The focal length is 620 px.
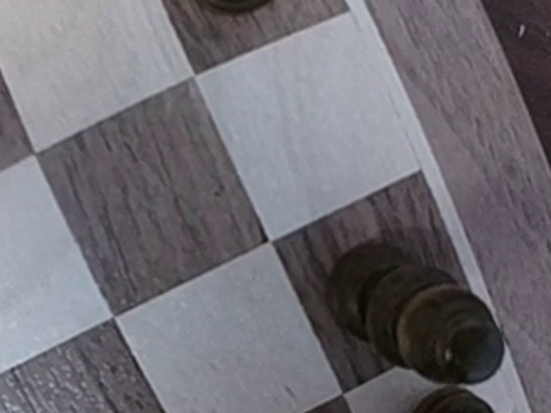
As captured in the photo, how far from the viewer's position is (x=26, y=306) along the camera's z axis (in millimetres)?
99

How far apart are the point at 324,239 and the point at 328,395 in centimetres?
2.8

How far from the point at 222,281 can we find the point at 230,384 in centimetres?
1.8

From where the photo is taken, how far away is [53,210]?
0.324 feet

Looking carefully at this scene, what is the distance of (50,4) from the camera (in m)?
0.097

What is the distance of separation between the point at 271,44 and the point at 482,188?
0.046m

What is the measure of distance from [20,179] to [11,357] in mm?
31

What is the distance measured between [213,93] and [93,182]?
25 mm

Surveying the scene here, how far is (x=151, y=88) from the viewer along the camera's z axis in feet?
0.329

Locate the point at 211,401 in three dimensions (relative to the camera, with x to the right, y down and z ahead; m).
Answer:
(-0.011, 0.034, 0.104)

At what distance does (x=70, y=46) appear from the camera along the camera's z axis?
3.86 inches

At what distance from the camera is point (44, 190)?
98 millimetres

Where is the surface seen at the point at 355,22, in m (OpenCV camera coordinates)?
(0.014, -0.032, 0.105)

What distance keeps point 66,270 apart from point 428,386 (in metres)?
0.068

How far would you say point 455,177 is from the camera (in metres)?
0.108

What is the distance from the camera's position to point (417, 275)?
8.2 cm

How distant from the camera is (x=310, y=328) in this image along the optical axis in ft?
0.346

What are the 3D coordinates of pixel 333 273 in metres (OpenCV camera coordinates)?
(0.010, 0.011, 0.104)
